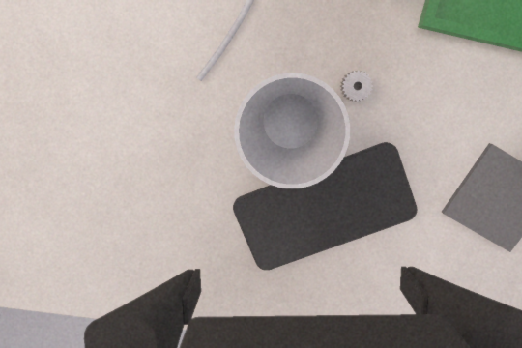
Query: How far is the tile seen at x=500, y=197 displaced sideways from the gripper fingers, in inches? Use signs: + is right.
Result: 7.3
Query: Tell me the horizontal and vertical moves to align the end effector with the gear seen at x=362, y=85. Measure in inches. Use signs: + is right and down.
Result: [2.4, -3.1]
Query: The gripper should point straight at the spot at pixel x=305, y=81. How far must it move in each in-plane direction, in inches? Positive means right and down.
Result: [0.4, -3.1]
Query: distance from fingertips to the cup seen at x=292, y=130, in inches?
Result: 7.9
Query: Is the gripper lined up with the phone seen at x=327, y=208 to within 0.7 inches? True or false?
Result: false
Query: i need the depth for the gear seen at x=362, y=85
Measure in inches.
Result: 12.7
